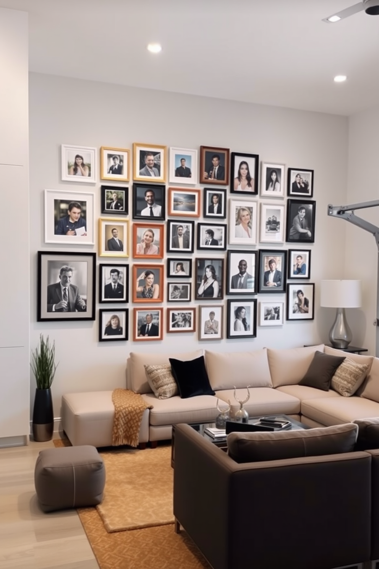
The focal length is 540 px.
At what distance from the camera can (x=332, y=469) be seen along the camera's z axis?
262cm

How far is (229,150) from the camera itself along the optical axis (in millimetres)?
5766

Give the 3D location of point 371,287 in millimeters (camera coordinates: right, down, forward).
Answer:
(2004, 36, 5996)

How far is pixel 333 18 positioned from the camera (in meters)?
3.27

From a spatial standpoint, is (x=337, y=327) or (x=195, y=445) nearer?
(x=195, y=445)

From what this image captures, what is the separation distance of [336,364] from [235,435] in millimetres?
2940

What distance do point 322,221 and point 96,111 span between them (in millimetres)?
2818

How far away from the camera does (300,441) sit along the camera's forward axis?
271 centimetres

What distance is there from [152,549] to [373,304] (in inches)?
154

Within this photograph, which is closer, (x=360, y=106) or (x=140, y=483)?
(x=140, y=483)

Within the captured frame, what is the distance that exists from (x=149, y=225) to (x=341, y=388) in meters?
2.45

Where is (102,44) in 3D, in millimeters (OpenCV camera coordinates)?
(-702, -1947, 4406)

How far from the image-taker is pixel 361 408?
183 inches

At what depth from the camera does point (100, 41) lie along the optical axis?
4.36 metres

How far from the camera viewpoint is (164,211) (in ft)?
18.1

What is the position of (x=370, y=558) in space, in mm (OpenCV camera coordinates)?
(895, 1359, 2693)

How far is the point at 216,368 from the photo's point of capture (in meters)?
5.35

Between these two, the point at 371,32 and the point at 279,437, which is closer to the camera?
the point at 279,437

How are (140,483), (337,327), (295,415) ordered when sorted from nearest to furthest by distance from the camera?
(140,483), (295,415), (337,327)

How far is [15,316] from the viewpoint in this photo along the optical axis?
4.44 metres

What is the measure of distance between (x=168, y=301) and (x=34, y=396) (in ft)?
5.24

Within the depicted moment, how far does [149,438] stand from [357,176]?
3.76 metres

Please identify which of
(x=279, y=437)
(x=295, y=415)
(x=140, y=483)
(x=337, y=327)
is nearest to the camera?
(x=279, y=437)
